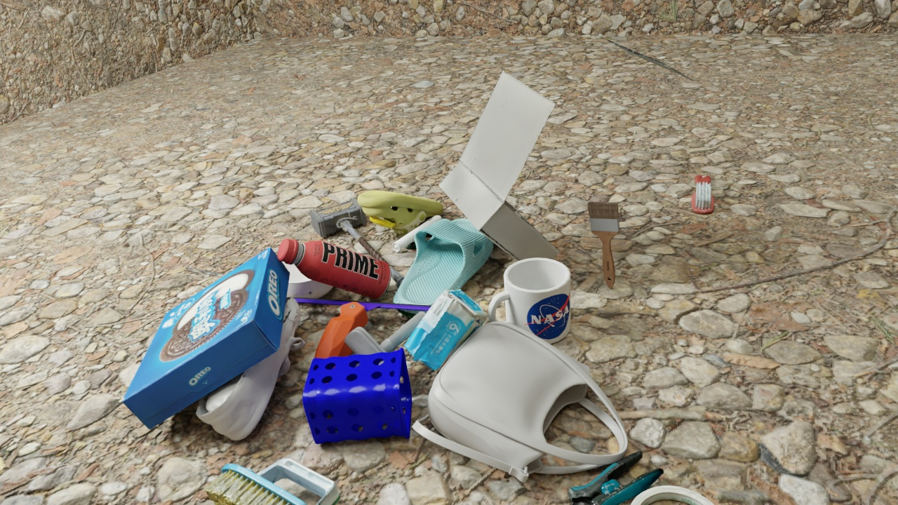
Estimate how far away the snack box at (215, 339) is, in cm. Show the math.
Edges: (125, 394), (288, 288)
Real size ~ 26.4 cm
Size in the image = sqrt((288 - 125)**2 + (394 - 288)**2) = 194 px
Focal length ~ 640 px
Distance = focal length * real size / size in the image = 640 * 26.4 / 194 = 87.1 cm
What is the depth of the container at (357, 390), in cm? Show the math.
Edges: (302, 396), (412, 396)
Real size ~ 13.3 cm
Size in the image = 412 - 302 = 110 px
Distance = focal length * real size / size in the image = 640 * 13.3 / 110 = 77.4 cm
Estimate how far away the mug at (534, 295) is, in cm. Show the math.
Edges: (547, 258), (548, 342)
Real size ~ 11.9 cm
Size in the image = sqrt((548 - 547)**2 + (342 - 258)**2) = 84 px
Distance = focal length * real size / size in the image = 640 * 11.9 / 84 = 90.7 cm
